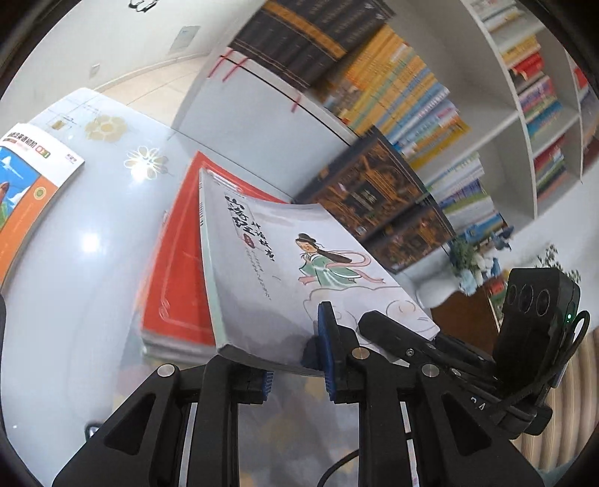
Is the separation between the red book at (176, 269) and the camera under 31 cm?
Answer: Yes.
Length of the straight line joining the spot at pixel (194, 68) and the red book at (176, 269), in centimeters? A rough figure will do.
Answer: Just about 295 cm.
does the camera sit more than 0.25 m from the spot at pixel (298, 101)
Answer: Yes.
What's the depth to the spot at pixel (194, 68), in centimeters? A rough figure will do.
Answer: Around 187 cm.
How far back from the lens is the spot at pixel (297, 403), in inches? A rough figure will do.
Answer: Close to 10 in.
